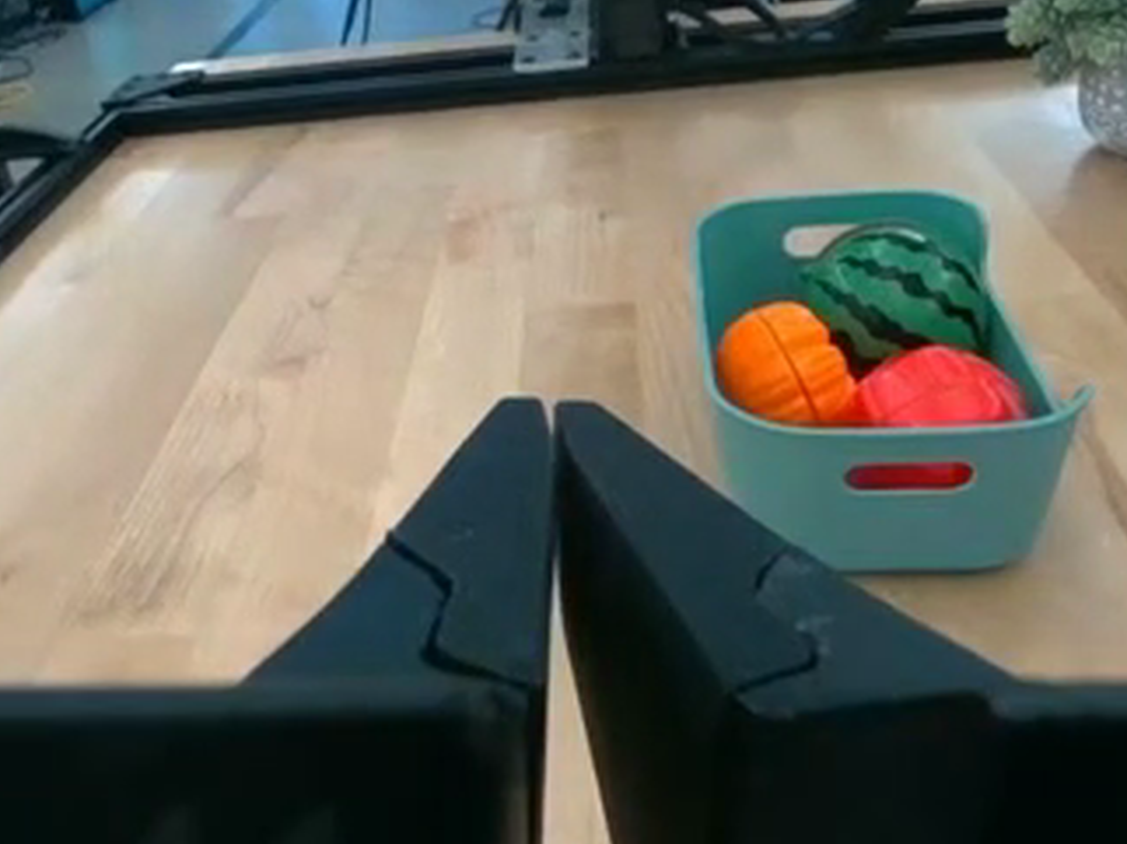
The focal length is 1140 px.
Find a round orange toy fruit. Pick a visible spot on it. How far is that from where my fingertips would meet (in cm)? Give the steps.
Where the fingertips would meet: at (558, 462), depth ≈ 11.0 cm
Round orange toy fruit: at (782, 369), depth ≈ 35.8 cm
Forward = object depth − fingertip depth = 35.8 − 11.0 = 24.8 cm
Right of the fingertips ≈ 9.4 cm
Down from the fingertips ≈ 1.4 cm
Straight-line distance = √(forward² + right² + down²) = √(24.8² + 9.4² + 1.4²) = 26.6 cm
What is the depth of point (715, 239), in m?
0.440
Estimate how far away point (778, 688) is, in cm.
5.7
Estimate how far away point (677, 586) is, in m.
0.069
